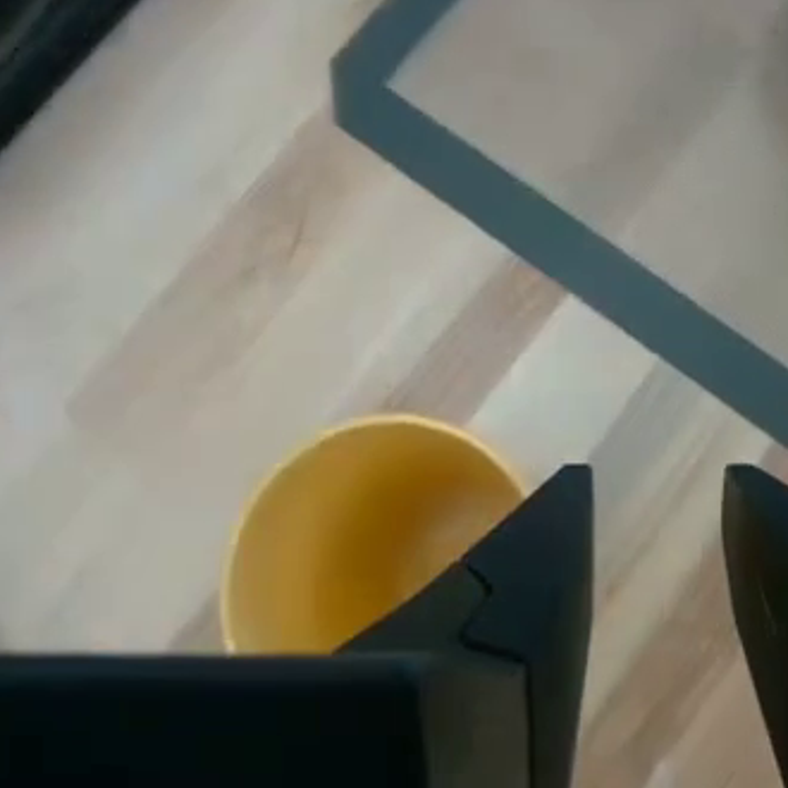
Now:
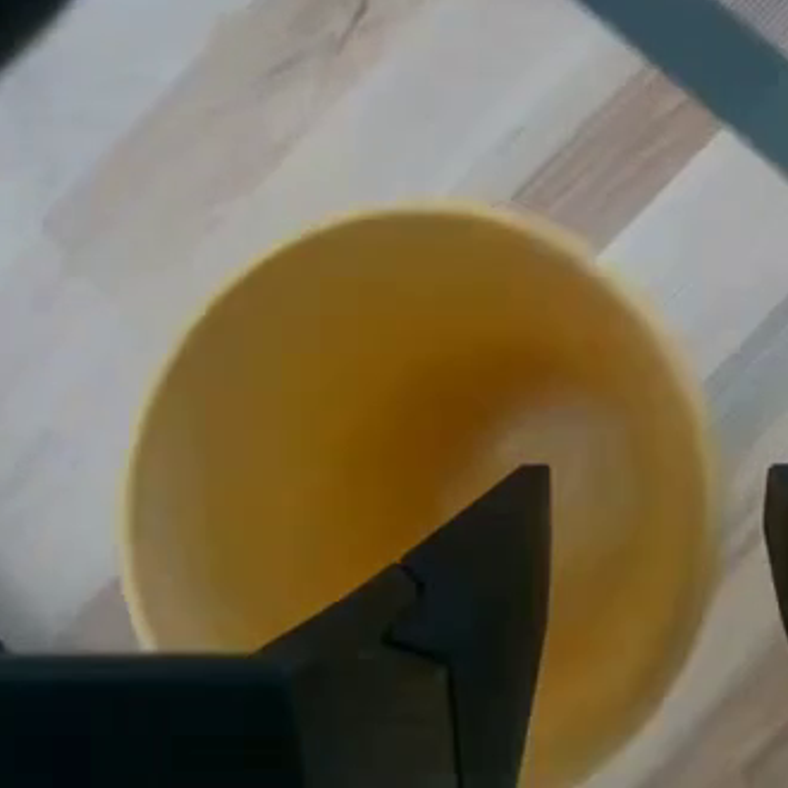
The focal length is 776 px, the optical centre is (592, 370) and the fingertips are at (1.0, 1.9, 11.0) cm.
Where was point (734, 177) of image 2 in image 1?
[577, 331]
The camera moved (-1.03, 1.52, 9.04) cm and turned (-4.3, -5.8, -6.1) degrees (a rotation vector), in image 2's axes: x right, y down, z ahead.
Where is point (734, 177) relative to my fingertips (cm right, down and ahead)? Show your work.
In image 1: (577, 331)
Lens distortion: small
Corrected for the turn = (577, 331) rotated by (4.3, 5.8, 6.1) degrees = (663, 275)
Shift in y = 275 − 177 = 98 px
Pixels from centre = 275 − 370 = -95 px
Depth = (focal length × move down − pixels from centre × move ahead) ÷ shift = (776 × 1.52 − (-95) × 9.04) ÷ 98 = (1179.52 − (-858.8)) ÷ 98 = 2038.32 ÷ 98 = 20.8 cm
Right of the camera = (x − centre x) × depth ÷ focal length = (734 − 592) × 20.8 ÷ 776 = 3.8 cm
Down from the camera = (y − centre y) × depth ÷ focal length = (177 − 370) × 20.8 ÷ 776 = -5.2 cm
Offset = (right, down, depth) − fingertips = (3.8, -5.2, 20.8) − (1.0, 1.9, 11.0) = (2.8, -7.1, 9.8) cm
Between the fingers? no
